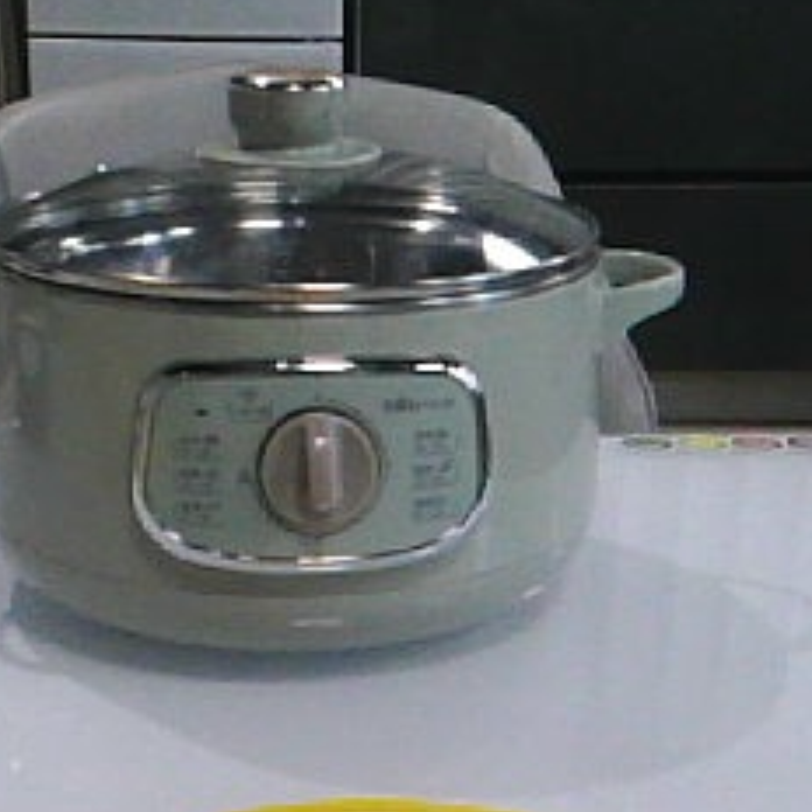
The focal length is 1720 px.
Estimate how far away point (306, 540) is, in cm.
57.3
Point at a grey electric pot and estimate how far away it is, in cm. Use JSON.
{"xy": [292, 362], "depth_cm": 56.1}
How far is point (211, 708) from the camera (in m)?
0.596
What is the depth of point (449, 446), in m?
0.578
